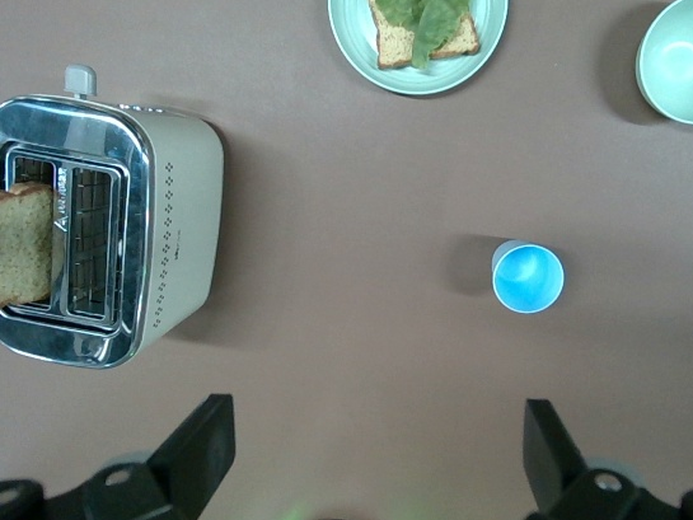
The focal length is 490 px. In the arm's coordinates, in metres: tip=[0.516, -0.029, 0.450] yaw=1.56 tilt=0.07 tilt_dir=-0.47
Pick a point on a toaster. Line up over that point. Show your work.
Toaster: pixel (134, 171)
Going straight down, the gripper lands at: (414, 233)
Offset right in the image ≈ -0.243 m
Offset up in the image ≈ 0.084 m
Image right, in the arm's axes = (cos(yaw), sin(yaw)) = (cos(1.56), sin(1.56)) = (0.011, 1.000)
Image up, in the arm's axes = (-sin(yaw), cos(yaw)) = (-1.000, 0.011)
Move = offset right × image right + offset up × image up = -0.243 × (0.011, 1.000) + 0.084 × (-1.000, 0.011) = (-0.087, -0.242) m
Goal = tip + move = (0.516, -0.029) + (-0.087, -0.242) = (0.429, -0.271) m
Distance to move = √((-0.087)² + (-0.242)²) = 0.257 m
Lined up before moving (within 0.02 m)? 0.257 ≥ 0.02, so no
